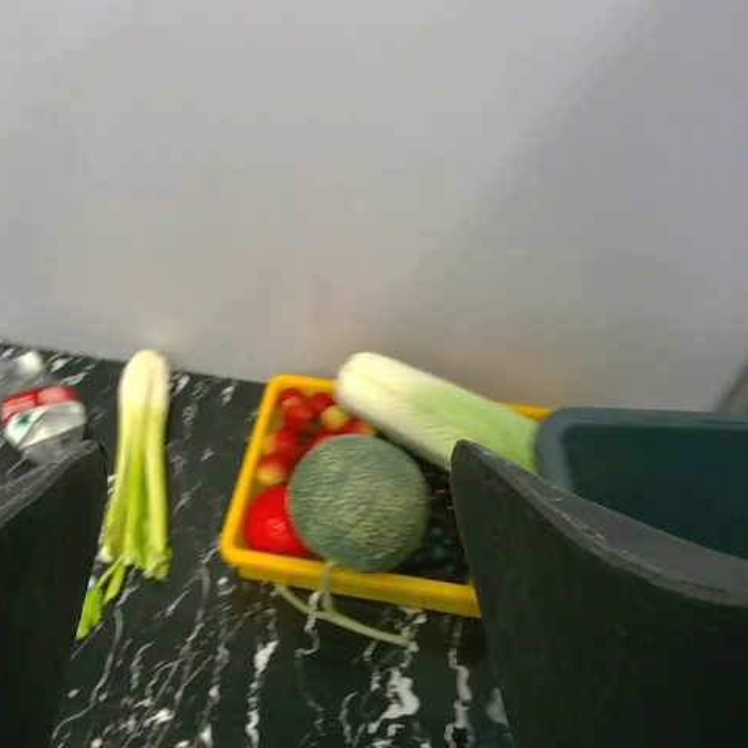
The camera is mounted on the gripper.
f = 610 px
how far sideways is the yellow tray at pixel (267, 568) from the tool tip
The left-right offset of the yellow tray at pixel (267, 568) with respect to the end effector is 1.7 centimetres left.
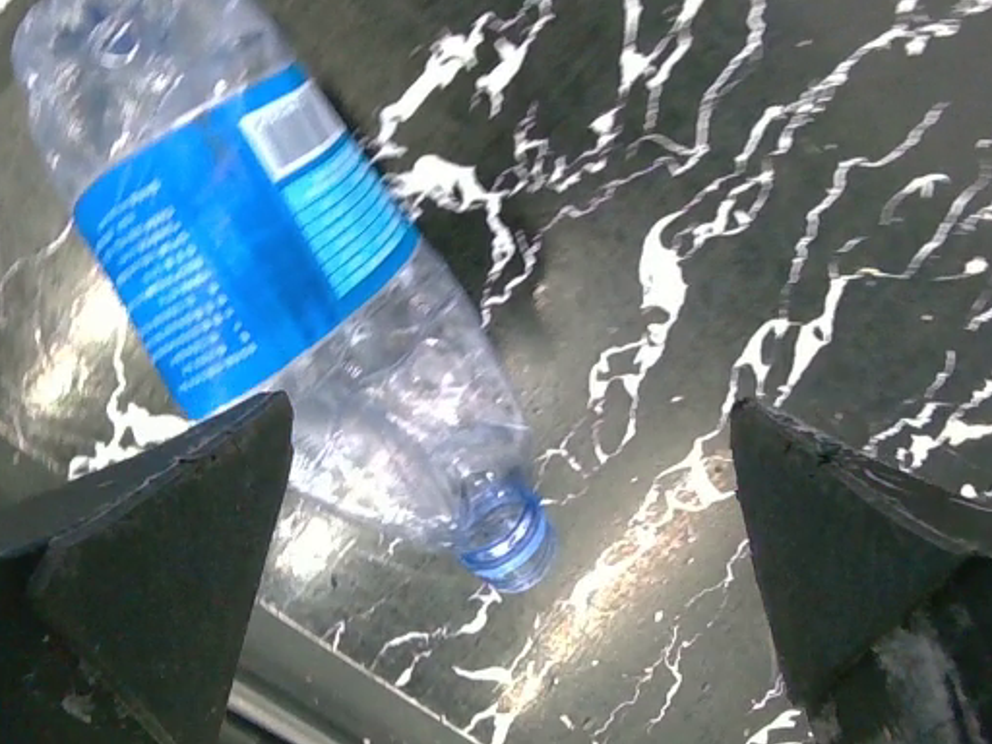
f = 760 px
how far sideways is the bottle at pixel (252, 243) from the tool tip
The left-right offset of the bottle at pixel (252, 243) with respect to the end effector is 6.2 centimetres left.
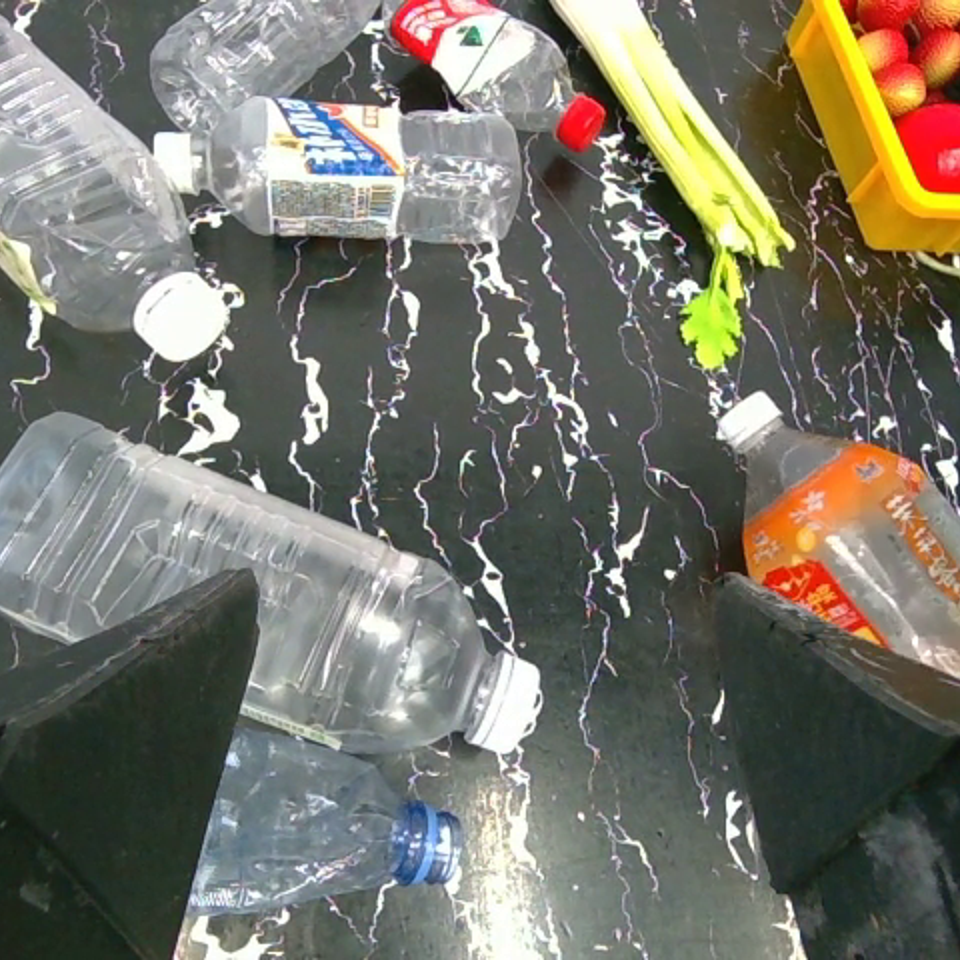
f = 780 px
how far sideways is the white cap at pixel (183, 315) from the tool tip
The left-right offset of the white cap at pixel (183, 315) with respect to the end effector is 14.5 centimetres left.
